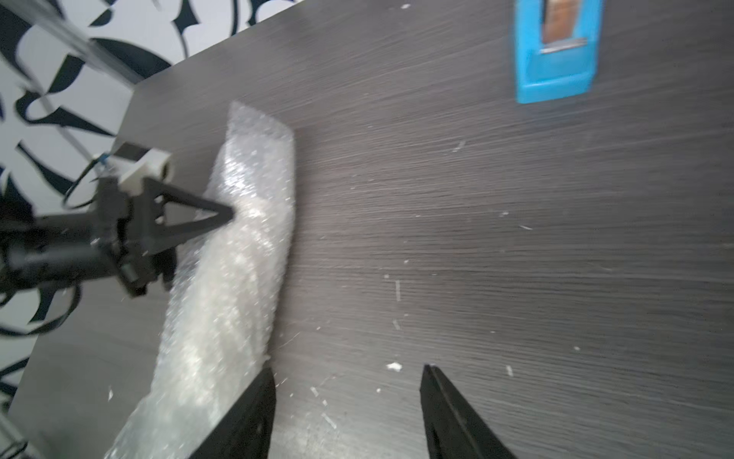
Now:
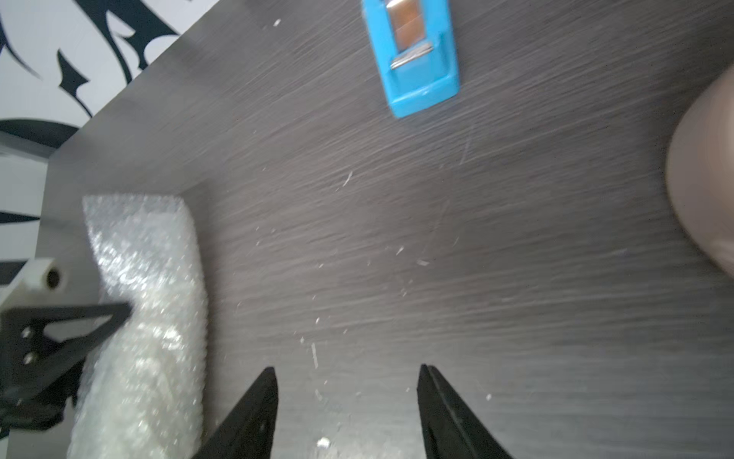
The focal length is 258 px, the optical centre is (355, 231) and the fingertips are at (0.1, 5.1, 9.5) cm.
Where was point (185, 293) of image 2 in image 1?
[281, 213]
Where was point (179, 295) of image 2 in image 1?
[277, 213]
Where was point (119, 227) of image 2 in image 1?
[249, 137]
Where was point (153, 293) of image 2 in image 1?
[257, 204]
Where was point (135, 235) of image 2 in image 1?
[259, 148]
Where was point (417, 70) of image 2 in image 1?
[559, 61]
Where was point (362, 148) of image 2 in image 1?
[478, 123]
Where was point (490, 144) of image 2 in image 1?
[612, 139]
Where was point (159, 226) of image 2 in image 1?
[275, 149]
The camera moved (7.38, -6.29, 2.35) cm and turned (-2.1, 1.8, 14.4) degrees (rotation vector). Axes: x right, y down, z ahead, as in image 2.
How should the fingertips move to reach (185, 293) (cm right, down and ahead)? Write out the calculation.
Same point in image 1: (281, 213)
Lens distortion: small
Corrected for the turn = (281, 213) rotated by (2.1, -1.8, -14.4) degrees = (269, 224)
Shift in x = 269 − 185 = 84 px
Pixels from centre = 269 − 355 = -86 px
Depth = (focal length × move right − pixels from centre × move ahead) ÷ shift = (258 × 7.38 − (-86) × 2.35) ÷ 84 = (1904.04 − (-202.1)) ÷ 84 = 2106.14 ÷ 84 = 25.1 cm
Right of the camera ≈ -16.6 cm
Down from the camera ≈ 5.7 cm
Offset = (right, down, depth) − fingertips = (-16.6, 5.7, 25.1) − (0.1, 5.1, 9.5) = (-16.7, 0.6, 15.6) cm
Between the fingers? no
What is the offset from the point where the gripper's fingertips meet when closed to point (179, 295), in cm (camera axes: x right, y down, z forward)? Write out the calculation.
Same point in image 1: (277, 213)
Lens distortion: small
Corrected for the turn = (277, 213) rotated by (2.1, -1.8, -14.4) degrees = (265, 225)
Shift in x = 265 − 179 = 86 px
Pixels from centre = 265 − 355 = -90 px
Depth = (focal length × move right − pixels from centre × move ahead) ÷ shift = (258 × 7.38 − (-90) × 2.35) ÷ 86 = (1904.04 − (-211.5)) ÷ 86 = 2115.54 ÷ 86 = 24.6 cm
Right of the camera ≈ -16.8 cm
Down from the camera ≈ 5.7 cm
Offset = (right, down, depth) − fingertips = (-16.8, 5.7, 24.6) − (0.1, 5.1, 9.5) = (-16.9, 0.6, 15.1) cm
Between the fingers? no
